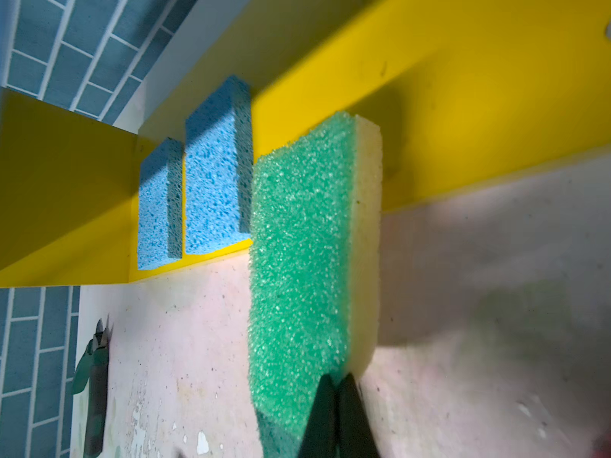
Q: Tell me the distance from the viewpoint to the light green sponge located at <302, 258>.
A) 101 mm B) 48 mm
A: A
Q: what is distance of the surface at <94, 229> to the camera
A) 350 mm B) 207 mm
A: A
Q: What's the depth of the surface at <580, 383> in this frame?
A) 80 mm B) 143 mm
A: A
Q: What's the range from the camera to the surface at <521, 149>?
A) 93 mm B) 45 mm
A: A
